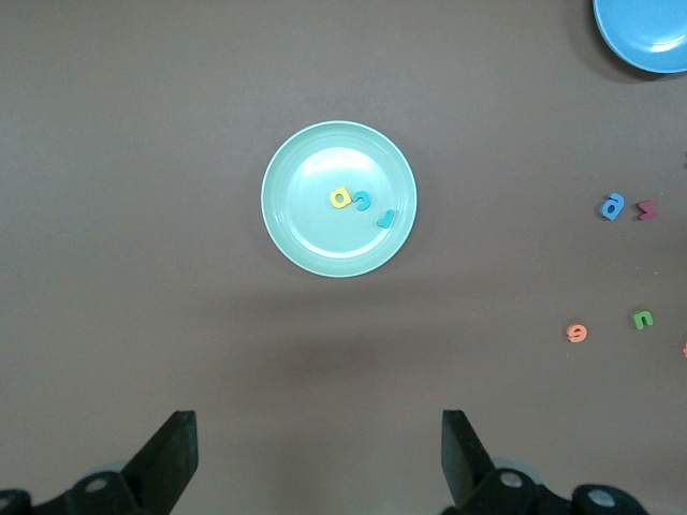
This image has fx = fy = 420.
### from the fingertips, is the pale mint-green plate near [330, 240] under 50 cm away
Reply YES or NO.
YES

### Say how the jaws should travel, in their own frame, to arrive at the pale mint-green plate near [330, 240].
1.3 cm left, 5.6 cm up, 39.7 cm forward

